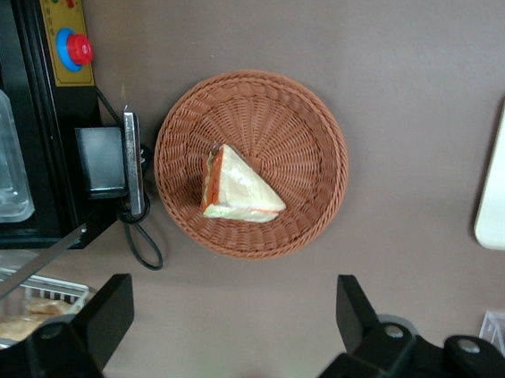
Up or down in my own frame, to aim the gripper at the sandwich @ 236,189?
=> down
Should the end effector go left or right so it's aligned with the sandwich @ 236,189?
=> left
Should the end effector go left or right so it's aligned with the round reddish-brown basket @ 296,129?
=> right
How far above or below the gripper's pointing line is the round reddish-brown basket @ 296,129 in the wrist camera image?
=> 5.0 cm up
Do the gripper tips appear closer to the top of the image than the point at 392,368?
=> yes
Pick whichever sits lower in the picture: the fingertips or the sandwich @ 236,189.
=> the fingertips
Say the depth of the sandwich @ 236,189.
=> 48.6 cm
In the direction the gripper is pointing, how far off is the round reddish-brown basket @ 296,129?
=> 38.7 cm
